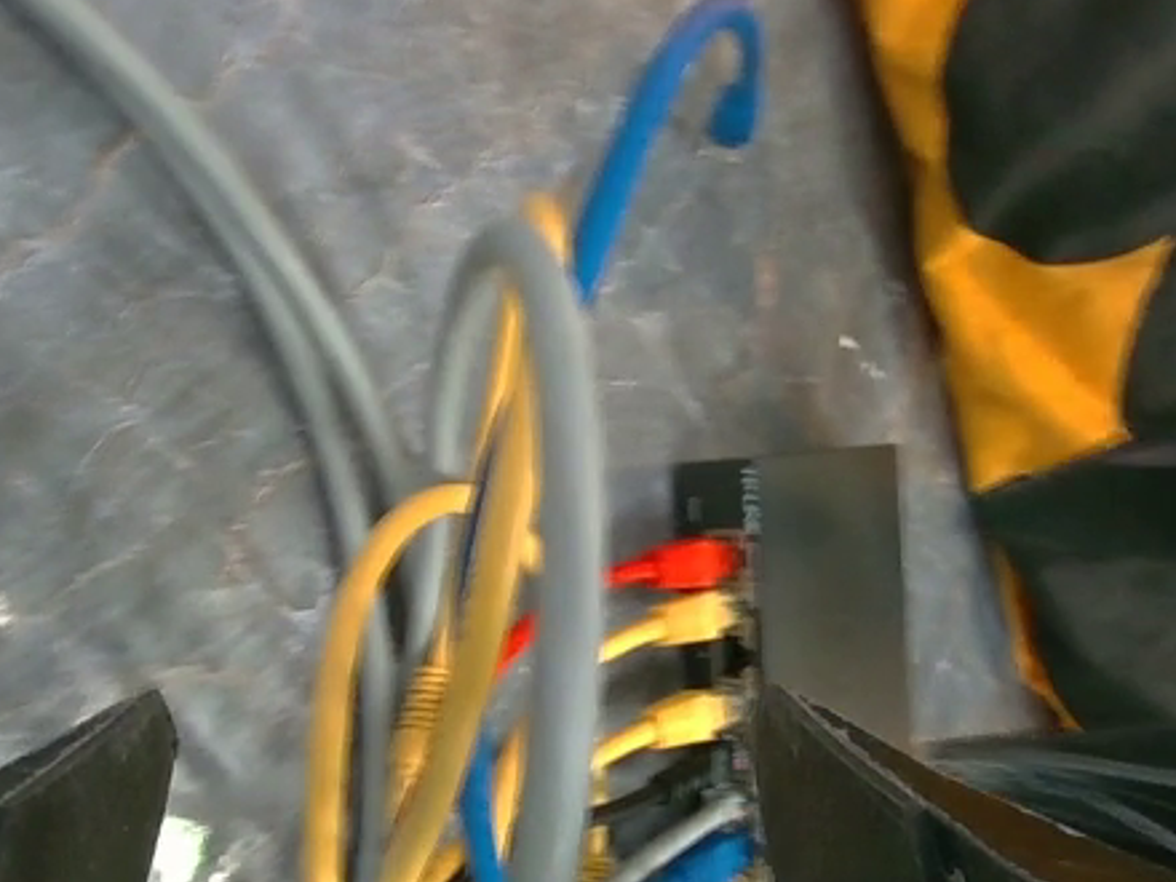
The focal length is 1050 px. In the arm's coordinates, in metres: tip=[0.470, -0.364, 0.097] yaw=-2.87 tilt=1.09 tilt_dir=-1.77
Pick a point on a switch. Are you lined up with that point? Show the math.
Switch: pixel (827, 581)
Where the gripper would land if it went straight down: (332, 699)
Offset right in the picture ≈ 0.201 m
Offset up in the picture ≈ 0.023 m
Picture right, in the arm's axes = (cos(yaw), sin(yaw)) = (cos(-2.87), sin(-2.87)) = (-0.963, -0.268)
Picture up, in the arm's axes = (-sin(yaw), cos(yaw)) = (0.268, -0.963)
Move = offset right · picture right + offset up · picture up = 0.201 · (-0.963, -0.268) + 0.023 · (0.268, -0.963) = (-0.187, -0.076) m
Target = tip + move = (0.470, -0.364) + (-0.187, -0.076) = (0.283, -0.440) m
Length of the move = √((-0.187)² + (-0.076)²) = 0.202 m
Lined up (within 0.02 m)? 0.202 ≥ 0.02, so no
